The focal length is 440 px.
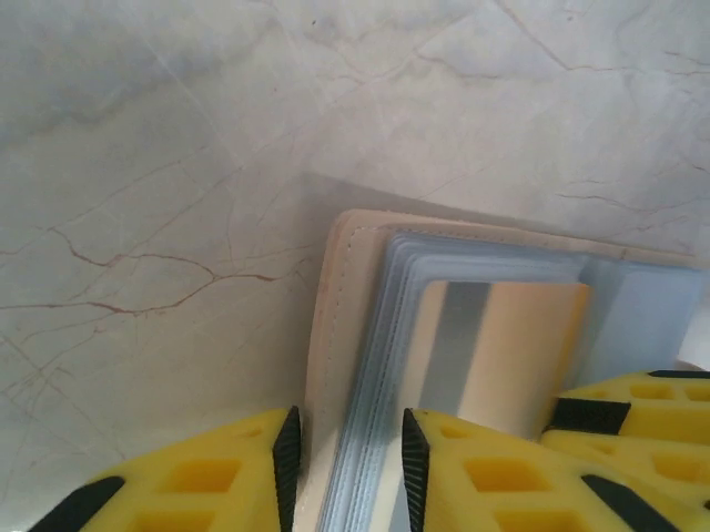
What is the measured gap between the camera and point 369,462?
103 millimetres

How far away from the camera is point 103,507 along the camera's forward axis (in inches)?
2.18

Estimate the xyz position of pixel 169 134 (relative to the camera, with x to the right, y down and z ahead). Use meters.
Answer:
(-0.031, -0.023, 0.074)

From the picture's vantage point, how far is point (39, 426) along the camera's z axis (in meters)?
0.08

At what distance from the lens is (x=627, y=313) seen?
14.2 cm

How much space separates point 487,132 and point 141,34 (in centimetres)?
7.4

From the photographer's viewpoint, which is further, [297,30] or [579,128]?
[579,128]

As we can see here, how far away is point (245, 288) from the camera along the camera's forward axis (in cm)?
8.9

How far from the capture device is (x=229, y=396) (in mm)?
95

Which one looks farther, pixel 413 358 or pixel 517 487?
pixel 413 358

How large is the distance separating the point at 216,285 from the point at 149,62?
0.133 feet

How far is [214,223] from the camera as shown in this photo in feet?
0.27

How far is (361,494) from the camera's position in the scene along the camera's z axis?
0.10 metres

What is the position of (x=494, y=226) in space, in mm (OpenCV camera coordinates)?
(37, -10, 112)

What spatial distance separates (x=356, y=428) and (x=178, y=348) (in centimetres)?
4.4

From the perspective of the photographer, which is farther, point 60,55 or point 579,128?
point 579,128

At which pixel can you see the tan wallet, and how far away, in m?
[333,321], 0.092 m

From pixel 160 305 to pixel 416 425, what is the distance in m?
0.05
